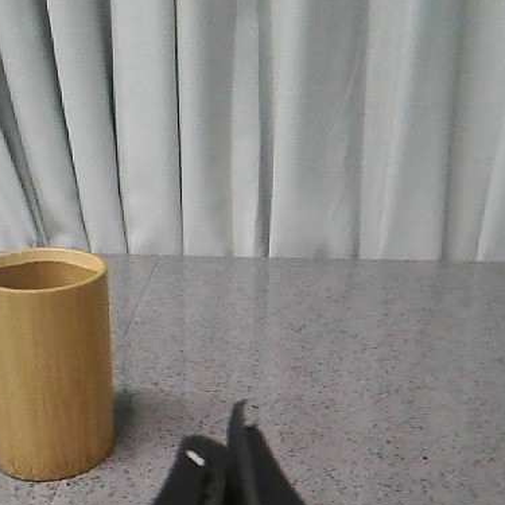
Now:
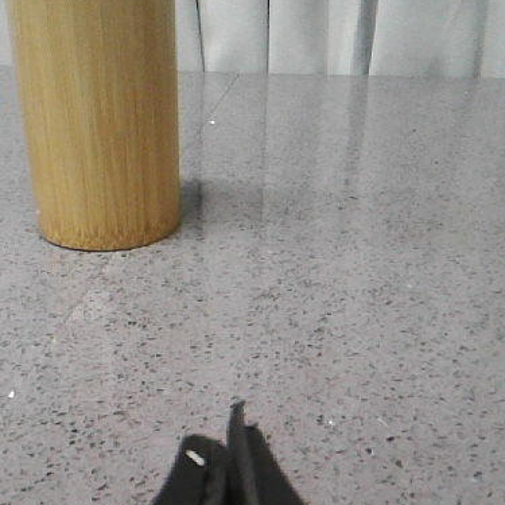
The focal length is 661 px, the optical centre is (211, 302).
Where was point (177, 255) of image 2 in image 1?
[112, 481]
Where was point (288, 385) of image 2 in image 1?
out of view
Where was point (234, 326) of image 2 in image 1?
out of view
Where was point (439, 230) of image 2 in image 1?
[321, 441]
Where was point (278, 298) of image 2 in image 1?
out of view
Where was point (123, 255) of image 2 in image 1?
[68, 483]
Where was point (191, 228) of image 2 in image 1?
[124, 448]
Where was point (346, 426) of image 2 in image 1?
out of view
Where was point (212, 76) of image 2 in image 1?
[135, 260]
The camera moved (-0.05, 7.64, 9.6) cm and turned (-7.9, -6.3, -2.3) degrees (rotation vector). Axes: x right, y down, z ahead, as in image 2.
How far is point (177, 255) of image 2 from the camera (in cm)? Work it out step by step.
Match in image 1: (112, 481)
Lens distortion: small
Corrected for the turn = (112, 481) rotated by (7.9, 6.3, 2.3) degrees = (182, 382)
Parallax in y = 382 − 255 = 127 px
Pixels from centre = 382 − 302 = 80 px
Depth = (focal length × move down − pixels from centre × move ahead) ÷ parallax = (661 × 7.64 − 80 × 9.6) ÷ 127 = (5050.04 − 768) ÷ 127 = 4282.04 ÷ 127 = 33.7 cm
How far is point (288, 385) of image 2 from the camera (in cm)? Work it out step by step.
Match in image 1: out of view, so can't triangulate
Depth by eye ≈ 24.7 cm
